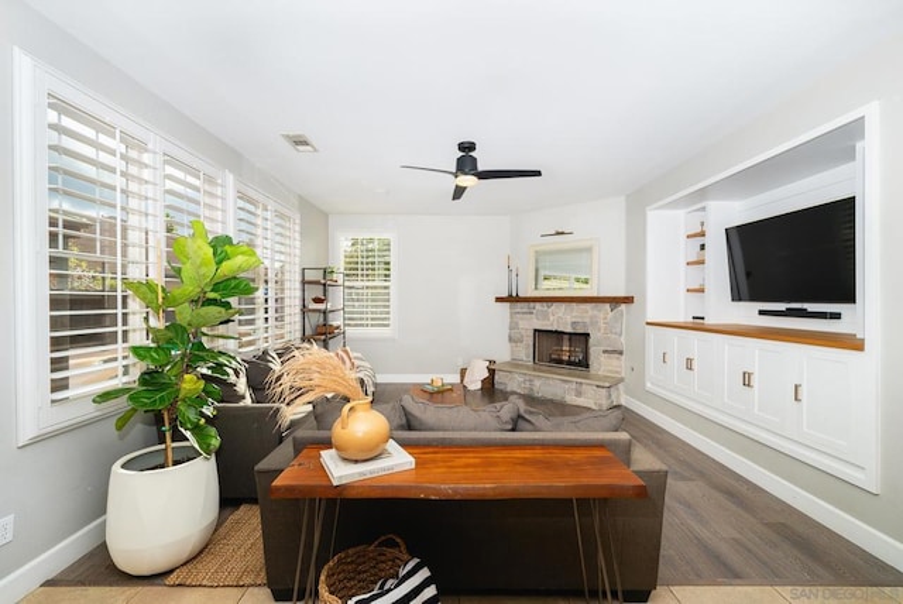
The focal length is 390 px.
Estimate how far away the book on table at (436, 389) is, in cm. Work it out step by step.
Edge pixels: (421, 389), (453, 389)
Real size: about 34.8 cm
Apparent size = 453 - 421 = 32 px
Distance = focal length * real size / apparent size = 390 * 34.8 / 32 = 424.1 cm
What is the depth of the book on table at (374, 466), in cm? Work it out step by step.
Edge pixels: (324, 470), (409, 453)
Real size: about 29.9 cm
Apparent size = sqrt((409 - 324)^2 + (470 - 453)^2) = 87 px
Distance = focal length * real size / apparent size = 390 * 29.9 / 87 = 134.0 cm
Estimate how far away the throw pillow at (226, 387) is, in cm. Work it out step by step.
Edge pixels: (203, 376), (245, 365)
Real size: about 29.5 cm
Apparent size = sqrt((245 - 203)^2 + (376 - 365)^2) = 43 px
Distance = focal length * real size / apparent size = 390 * 29.5 / 43 = 267.6 cm
